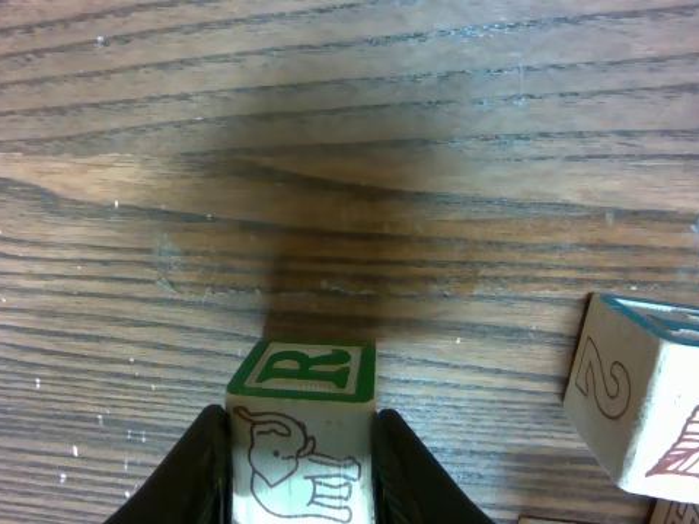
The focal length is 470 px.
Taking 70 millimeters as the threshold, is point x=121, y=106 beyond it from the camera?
Yep
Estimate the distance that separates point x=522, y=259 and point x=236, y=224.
68 millimeters
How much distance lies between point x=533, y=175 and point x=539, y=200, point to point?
6 millimeters
